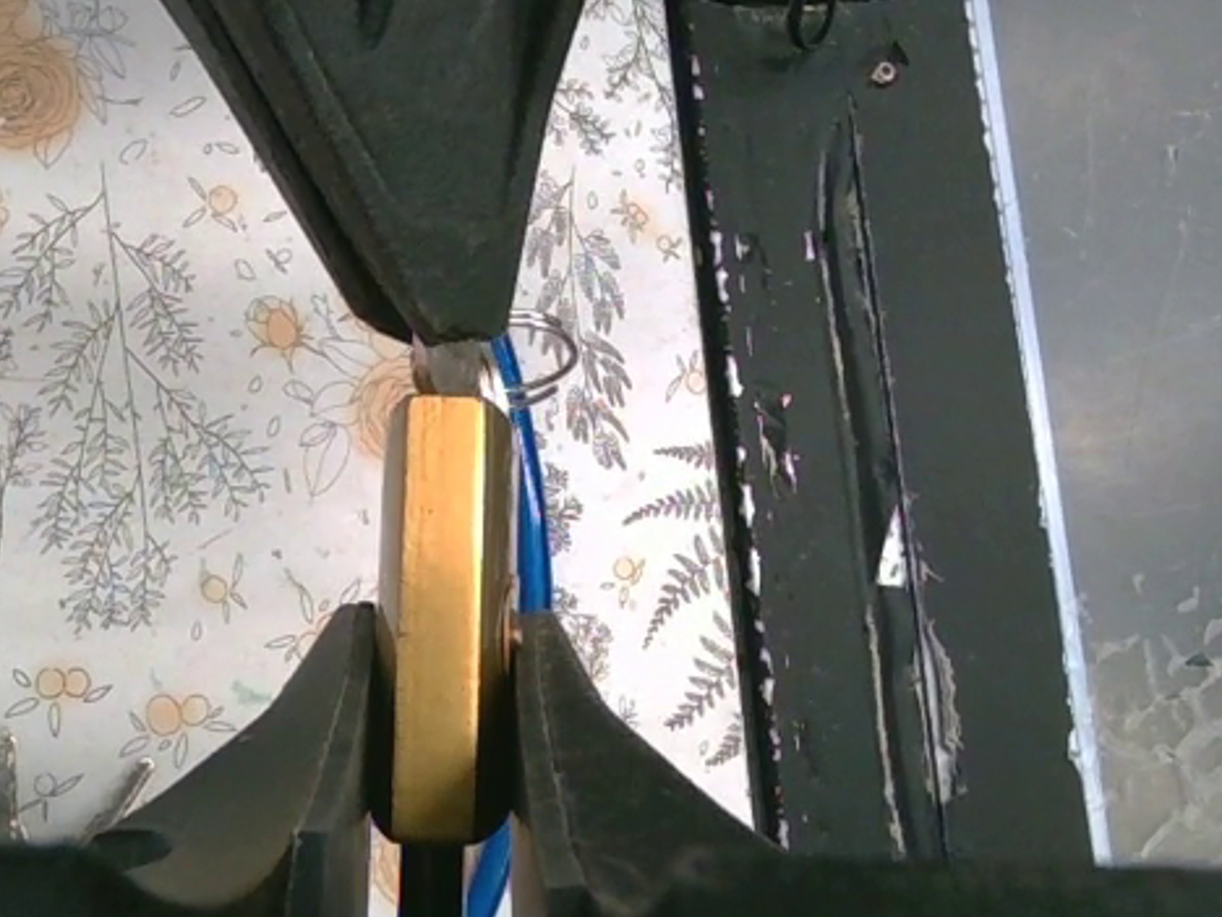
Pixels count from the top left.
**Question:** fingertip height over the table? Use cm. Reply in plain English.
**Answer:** The tool tip's height over the table is 22.7 cm.

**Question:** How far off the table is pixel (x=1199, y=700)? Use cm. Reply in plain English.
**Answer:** Relative to the table, the height of pixel (x=1199, y=700) is 0.0 cm.

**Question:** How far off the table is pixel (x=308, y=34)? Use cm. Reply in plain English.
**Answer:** Relative to the table, the height of pixel (x=308, y=34) is 26.8 cm.

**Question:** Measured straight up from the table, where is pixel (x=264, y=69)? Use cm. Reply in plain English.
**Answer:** Pixel (x=264, y=69) is 26.5 cm above the table.

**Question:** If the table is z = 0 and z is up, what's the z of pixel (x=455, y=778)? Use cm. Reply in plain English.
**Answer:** Relative to the table, the height of pixel (x=455, y=778) is 26.5 cm.

